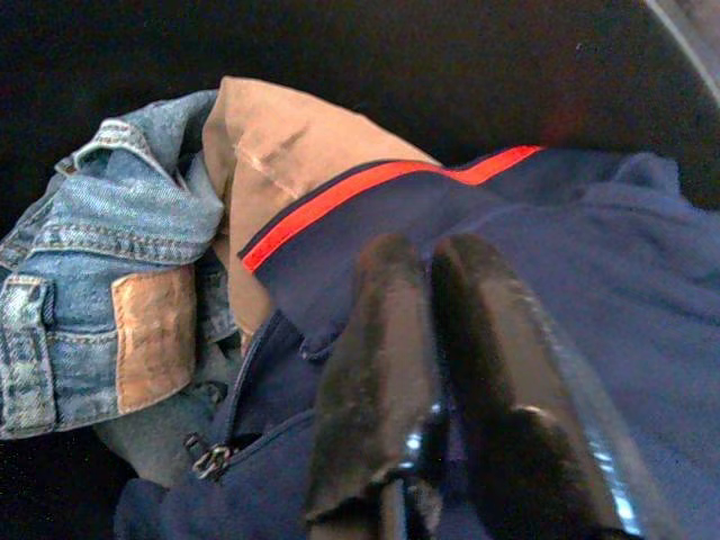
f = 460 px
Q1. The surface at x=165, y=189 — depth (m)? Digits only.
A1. 0.180

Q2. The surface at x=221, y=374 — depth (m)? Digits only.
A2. 0.201

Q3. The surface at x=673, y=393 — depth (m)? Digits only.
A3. 0.112

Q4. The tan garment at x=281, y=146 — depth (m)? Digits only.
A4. 0.169

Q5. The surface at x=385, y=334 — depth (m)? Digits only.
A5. 0.062

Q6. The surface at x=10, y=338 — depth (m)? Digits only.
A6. 0.160

